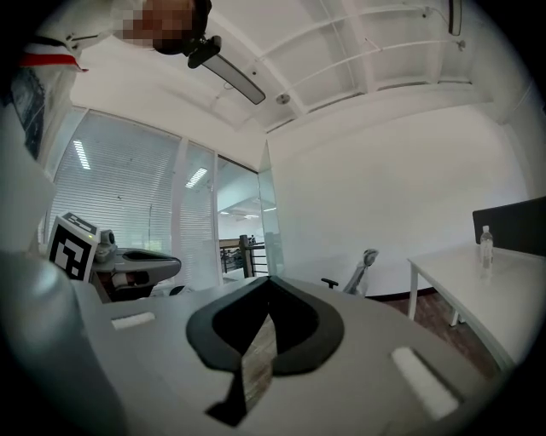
viewer distance to pixel (361, 169)	1.50 meters.
nearer item, pixel (287, 177) vs pixel (345, 197)	Pixel (345, 197).
pixel (313, 117) range from camera	2.02 meters.
distance camera to pixel (213, 220)	1.30 meters.
pixel (285, 237) range from camera	2.05 meters.
viewer distance to pixel (212, 168)	1.41 meters.
